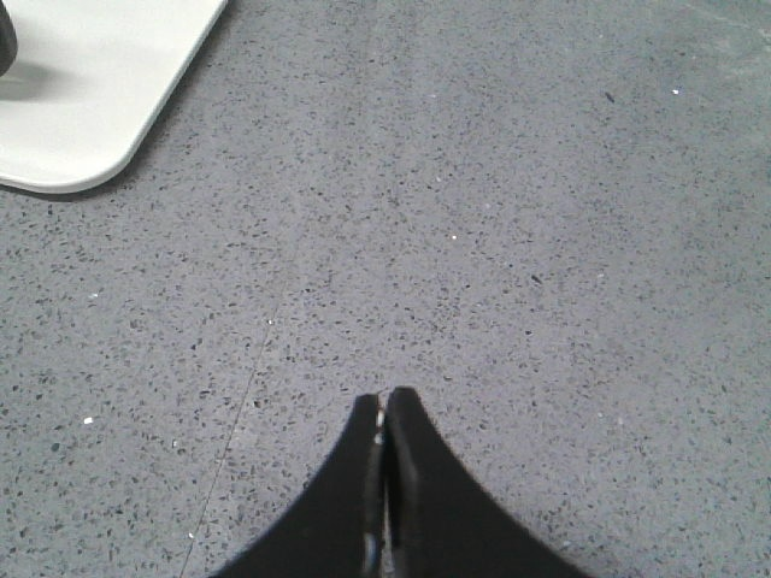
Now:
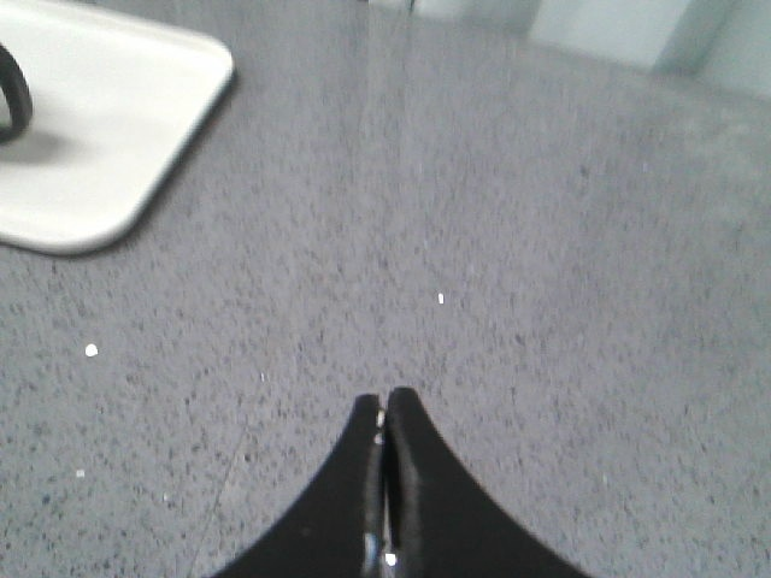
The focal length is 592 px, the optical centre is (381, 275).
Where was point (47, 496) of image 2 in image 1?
[56, 444]
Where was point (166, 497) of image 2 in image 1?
[176, 443]
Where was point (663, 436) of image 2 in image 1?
[683, 378]
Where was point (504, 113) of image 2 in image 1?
[523, 34]
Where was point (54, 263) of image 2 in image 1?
[50, 204]
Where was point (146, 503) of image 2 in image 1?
[156, 450]
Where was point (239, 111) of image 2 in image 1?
[238, 37]
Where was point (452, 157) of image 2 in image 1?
[467, 84]
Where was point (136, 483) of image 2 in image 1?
[145, 430]
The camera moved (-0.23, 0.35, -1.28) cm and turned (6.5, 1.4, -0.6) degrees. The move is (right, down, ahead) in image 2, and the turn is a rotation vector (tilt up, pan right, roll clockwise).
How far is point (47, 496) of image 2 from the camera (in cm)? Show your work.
In image 1: (56, 444)
Lens distortion: small
Corrected for the turn = (56, 444) rotated by (-6.5, -1.4, 0.6) degrees = (21, 519)
Shift in x = 21 - 47 = -26 px
Pixels from centre = 21 - 381 = -360 px
Depth = (focal length * move right - pixels from centre * move ahead) / shift = (592 * (-0.23) - (-360) * (-1.28)) / (-26) = (-136.16 - 460.8) / (-26) = -596.96 / (-26) = 23.0 cm
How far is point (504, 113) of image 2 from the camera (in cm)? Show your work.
In image 1: (523, 34)
Lens distortion: small
Corrected for the turn = (523, 34) rotated by (-6.5, -1.4, 0.6) degrees = (505, 112)
Shift in x = 505 - 504 = 1 px, too small to triangulate
Depth by eye ~ 47.1 cm
